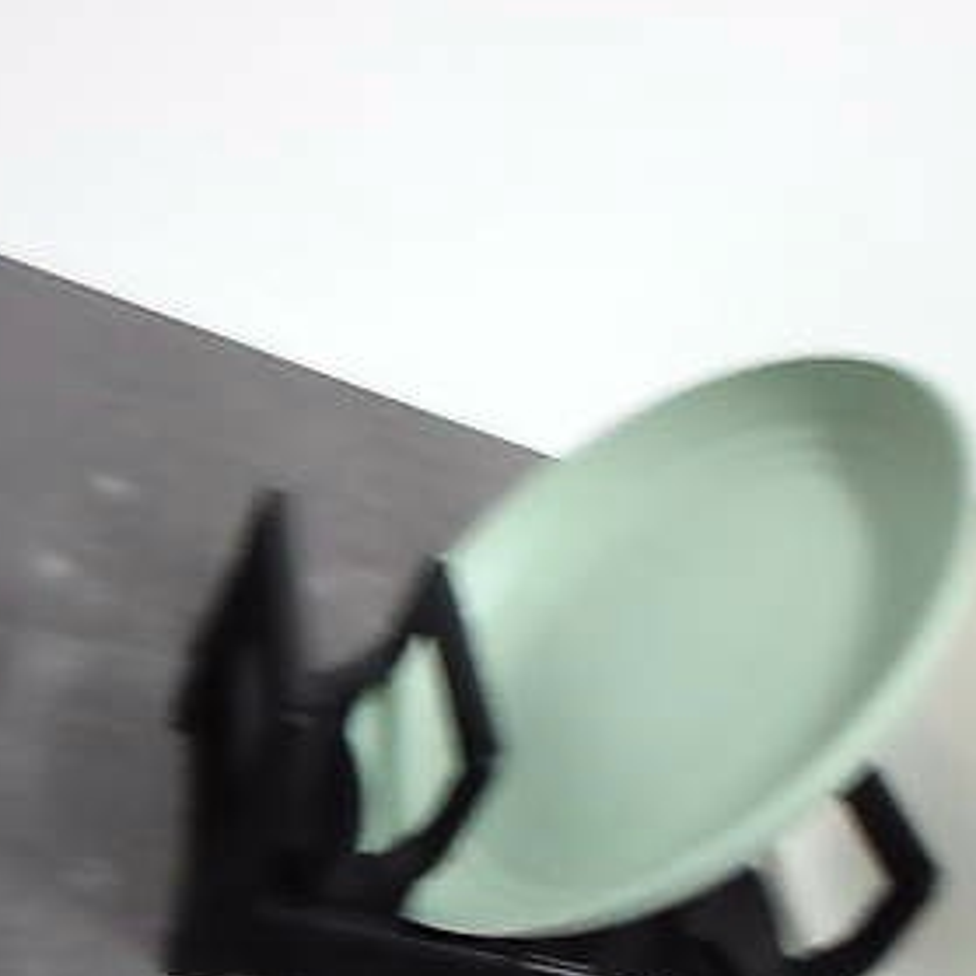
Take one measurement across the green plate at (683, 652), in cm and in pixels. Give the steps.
Real size ≈ 18.5 cm
Edges: (390, 860), (959, 425)
Apparent size = √((959 − 390)² + (860 − 425)²) = 716 px
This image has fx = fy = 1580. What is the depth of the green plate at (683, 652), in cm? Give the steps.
Depth = focal length × real size ÷ apparent size = 1580 × 18.5 ÷ 716 = 40.8 cm
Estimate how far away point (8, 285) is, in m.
0.677
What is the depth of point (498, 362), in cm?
79.1
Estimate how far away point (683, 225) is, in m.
0.770
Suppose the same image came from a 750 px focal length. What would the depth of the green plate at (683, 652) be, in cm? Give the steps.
Depth = focal length × real size ÷ apparent size = 750 × 18.5 ÷ 716 = 19.4 cm
